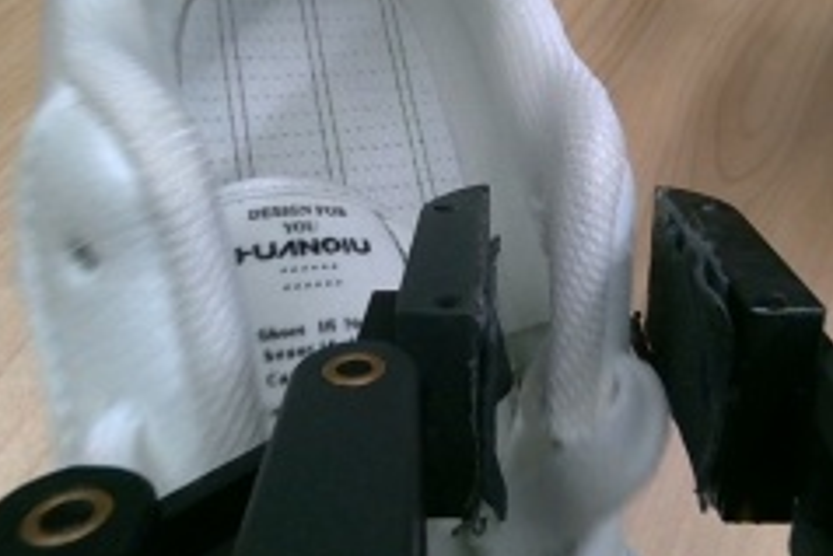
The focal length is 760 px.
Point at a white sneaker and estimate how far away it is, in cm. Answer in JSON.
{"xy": [313, 68], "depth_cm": 16.4}
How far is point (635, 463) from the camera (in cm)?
9.1
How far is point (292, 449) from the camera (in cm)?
6.0
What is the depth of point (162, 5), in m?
0.154
